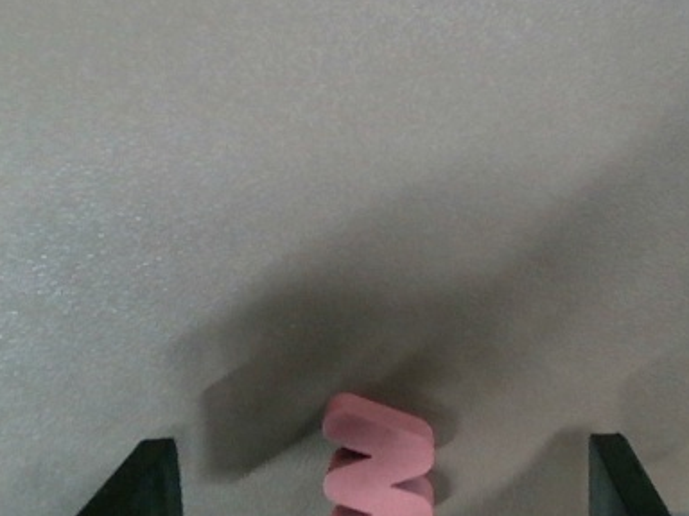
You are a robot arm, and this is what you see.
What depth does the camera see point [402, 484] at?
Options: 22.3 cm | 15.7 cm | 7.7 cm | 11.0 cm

15.7 cm

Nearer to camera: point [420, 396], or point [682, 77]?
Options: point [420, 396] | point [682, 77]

point [682, 77]

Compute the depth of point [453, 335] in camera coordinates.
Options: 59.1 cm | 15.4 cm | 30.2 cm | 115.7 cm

15.4 cm

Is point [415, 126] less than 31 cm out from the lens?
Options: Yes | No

Yes

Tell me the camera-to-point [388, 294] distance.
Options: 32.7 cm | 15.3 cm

15.3 cm

